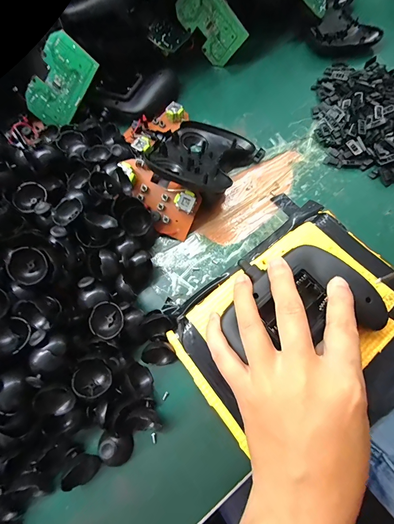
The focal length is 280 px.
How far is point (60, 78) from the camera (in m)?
0.301
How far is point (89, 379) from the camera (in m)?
0.201
